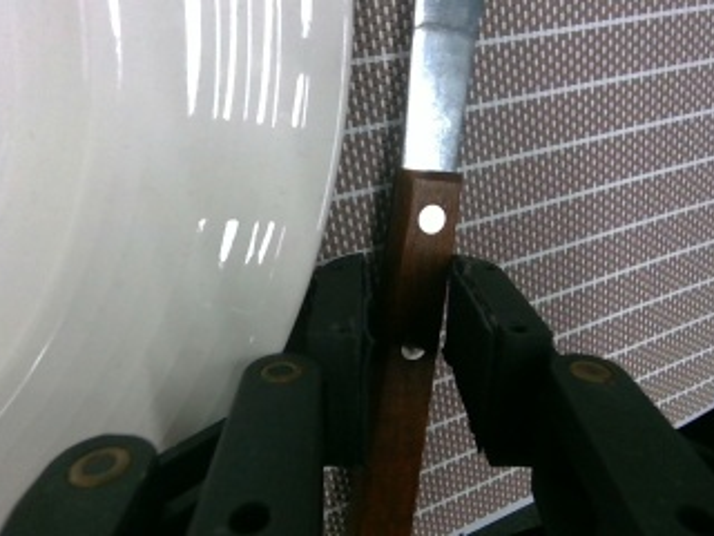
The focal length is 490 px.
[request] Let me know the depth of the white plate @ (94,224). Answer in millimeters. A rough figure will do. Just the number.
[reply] 61
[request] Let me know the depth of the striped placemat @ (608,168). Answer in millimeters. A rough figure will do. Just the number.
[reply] 122
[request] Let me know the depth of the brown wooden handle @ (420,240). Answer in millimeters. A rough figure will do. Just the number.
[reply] 87
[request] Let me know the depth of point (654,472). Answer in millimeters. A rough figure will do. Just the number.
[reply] 50
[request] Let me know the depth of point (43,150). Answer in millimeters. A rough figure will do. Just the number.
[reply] 61
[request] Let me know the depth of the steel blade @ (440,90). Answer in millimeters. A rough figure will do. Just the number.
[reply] 84
